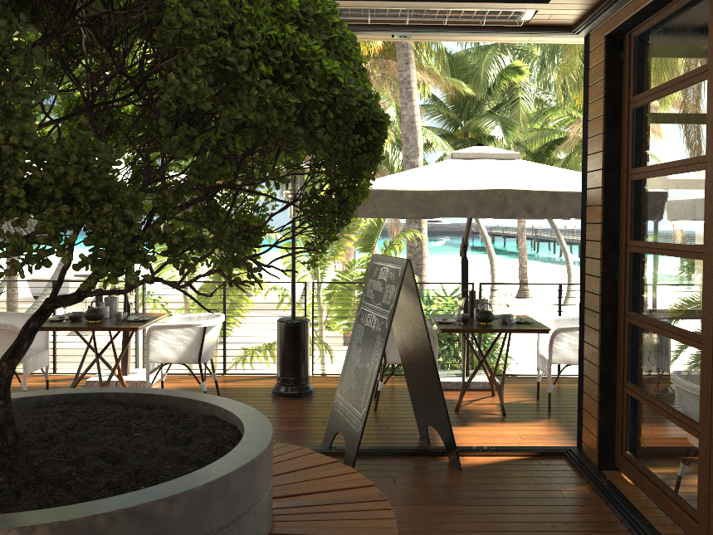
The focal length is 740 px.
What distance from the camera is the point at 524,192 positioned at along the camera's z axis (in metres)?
5.34

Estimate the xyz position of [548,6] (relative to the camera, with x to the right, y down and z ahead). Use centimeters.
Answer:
(119, -162, 449)

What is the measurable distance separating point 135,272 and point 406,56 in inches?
495

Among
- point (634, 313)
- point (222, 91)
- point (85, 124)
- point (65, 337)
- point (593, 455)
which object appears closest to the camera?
point (85, 124)

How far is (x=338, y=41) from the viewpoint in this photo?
2.09 metres

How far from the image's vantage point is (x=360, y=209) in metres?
5.35

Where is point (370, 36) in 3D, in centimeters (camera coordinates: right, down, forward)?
(10, -168, 530)

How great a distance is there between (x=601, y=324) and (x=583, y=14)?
2015mm

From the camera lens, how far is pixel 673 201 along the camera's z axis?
3.97 metres

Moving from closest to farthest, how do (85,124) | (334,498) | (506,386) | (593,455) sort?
(85,124) < (334,498) < (593,455) < (506,386)

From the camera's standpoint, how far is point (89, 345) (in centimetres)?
657

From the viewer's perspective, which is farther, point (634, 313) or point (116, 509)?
point (634, 313)

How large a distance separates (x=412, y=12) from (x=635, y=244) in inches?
80.6

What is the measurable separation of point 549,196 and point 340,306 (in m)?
8.37

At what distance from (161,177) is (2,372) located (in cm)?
84

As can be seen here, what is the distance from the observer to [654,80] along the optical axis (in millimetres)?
4221

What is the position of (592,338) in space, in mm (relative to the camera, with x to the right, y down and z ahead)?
(1585, 480, 4920)

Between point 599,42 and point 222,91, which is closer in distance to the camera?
point 222,91

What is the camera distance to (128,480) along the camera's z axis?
7.73 feet

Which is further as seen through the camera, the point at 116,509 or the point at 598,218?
the point at 598,218

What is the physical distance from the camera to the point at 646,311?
172 inches

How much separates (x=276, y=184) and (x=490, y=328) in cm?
448

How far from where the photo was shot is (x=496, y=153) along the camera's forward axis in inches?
245
